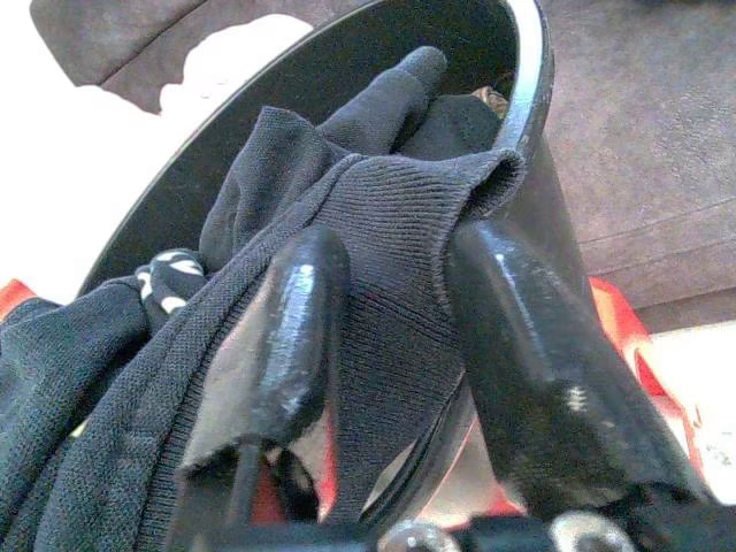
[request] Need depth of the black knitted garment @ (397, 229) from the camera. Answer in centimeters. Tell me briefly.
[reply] The depth is 10.3 cm.
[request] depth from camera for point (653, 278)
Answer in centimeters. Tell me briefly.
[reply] Approximately 64.6 cm.
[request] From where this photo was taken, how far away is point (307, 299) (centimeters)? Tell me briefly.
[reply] Approximately 6.8 cm.
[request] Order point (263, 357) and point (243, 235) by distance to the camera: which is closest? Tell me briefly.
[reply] Point (263, 357) is closest.
